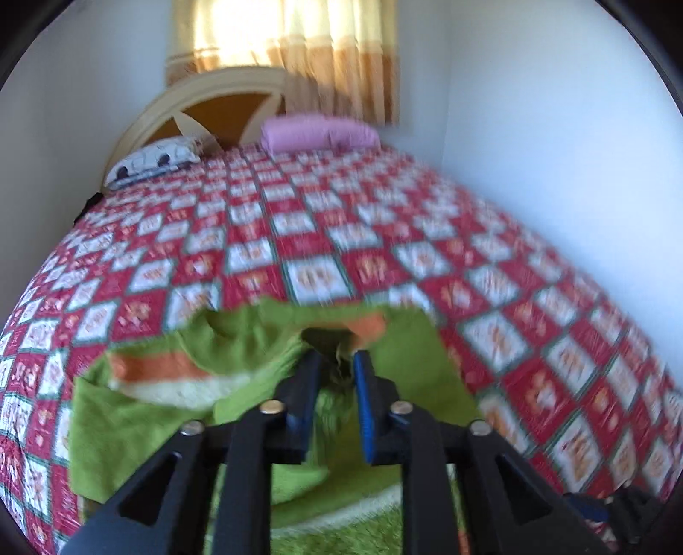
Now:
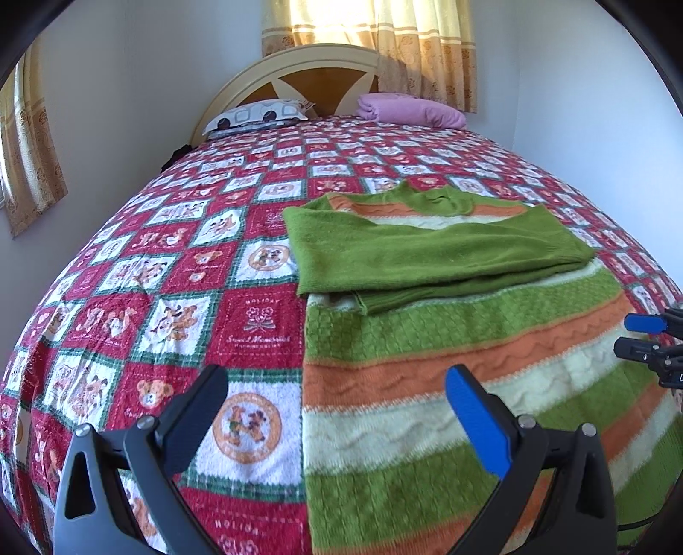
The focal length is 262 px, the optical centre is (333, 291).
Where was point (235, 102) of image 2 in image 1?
[138, 143]
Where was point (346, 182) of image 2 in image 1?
[150, 304]
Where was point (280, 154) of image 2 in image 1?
[141, 229]
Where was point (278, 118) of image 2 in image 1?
[172, 163]
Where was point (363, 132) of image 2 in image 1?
[245, 176]
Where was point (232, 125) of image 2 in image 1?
[129, 173]
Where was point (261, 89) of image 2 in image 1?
[163, 126]
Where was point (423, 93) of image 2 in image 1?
[336, 109]
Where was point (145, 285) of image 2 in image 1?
[20, 436]
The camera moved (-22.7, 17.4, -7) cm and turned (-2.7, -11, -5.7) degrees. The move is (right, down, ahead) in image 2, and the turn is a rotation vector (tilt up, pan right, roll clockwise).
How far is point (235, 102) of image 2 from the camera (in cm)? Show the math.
Match in image 1: (138, 143)
Lens distortion: too large to triangulate
Estimated depth ~ 130.0 cm
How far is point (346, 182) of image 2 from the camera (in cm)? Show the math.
Match in image 1: (150, 304)
Lens distortion: too large to triangulate
Estimated depth ~ 43.9 cm
